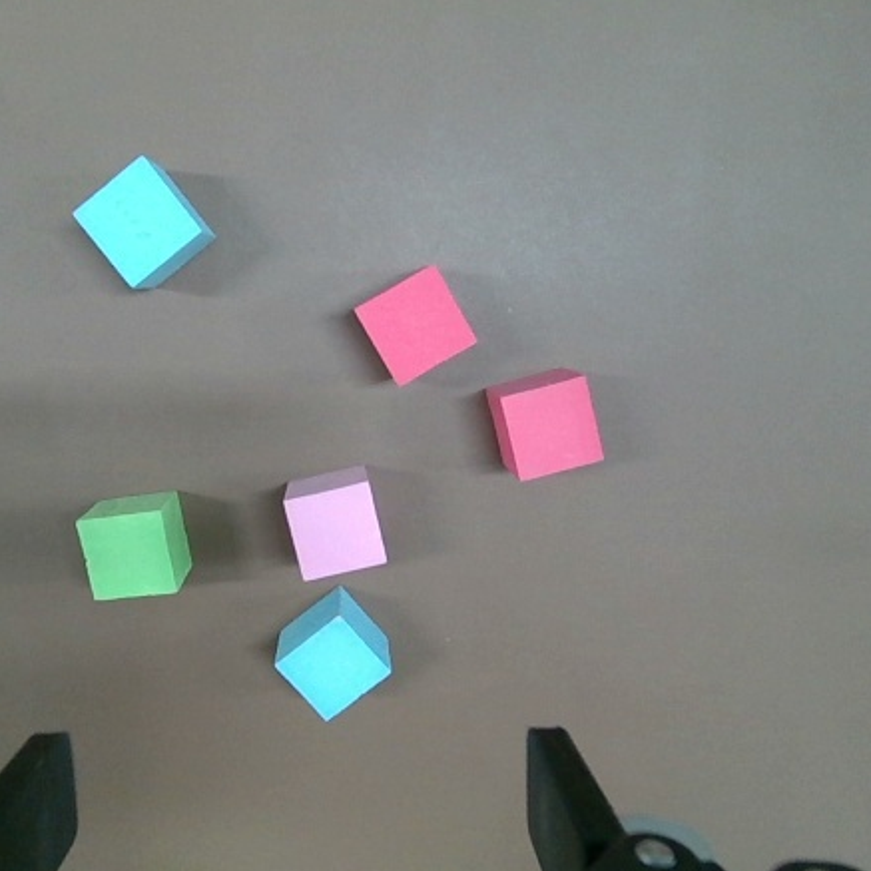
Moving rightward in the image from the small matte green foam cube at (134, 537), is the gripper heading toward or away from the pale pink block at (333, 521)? Toward.
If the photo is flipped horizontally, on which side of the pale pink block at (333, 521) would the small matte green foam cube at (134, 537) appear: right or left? Right.
